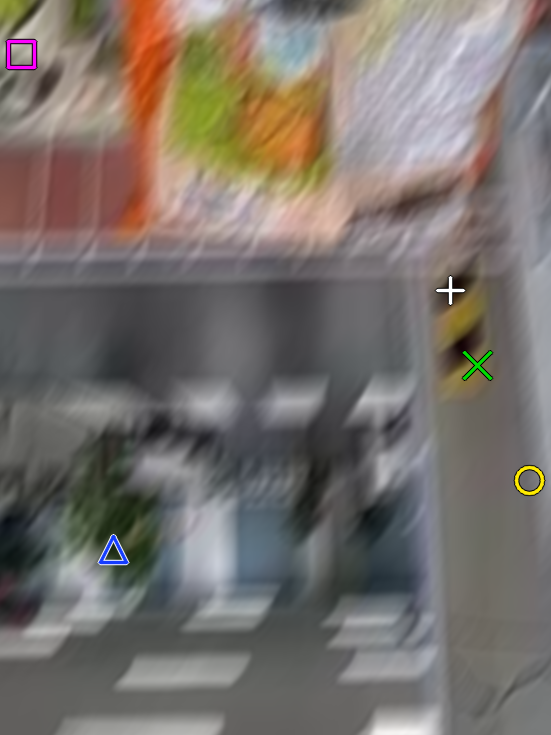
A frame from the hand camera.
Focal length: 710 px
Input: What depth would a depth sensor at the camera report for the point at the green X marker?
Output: 1.97 meters
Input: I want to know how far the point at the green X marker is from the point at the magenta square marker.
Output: 1.84 meters
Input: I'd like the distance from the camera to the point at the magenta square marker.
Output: 0.25 meters
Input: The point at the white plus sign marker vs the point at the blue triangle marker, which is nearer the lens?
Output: the point at the white plus sign marker
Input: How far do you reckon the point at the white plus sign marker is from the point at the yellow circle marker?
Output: 0.57 meters
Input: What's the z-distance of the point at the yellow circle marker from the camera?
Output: 1.94 meters
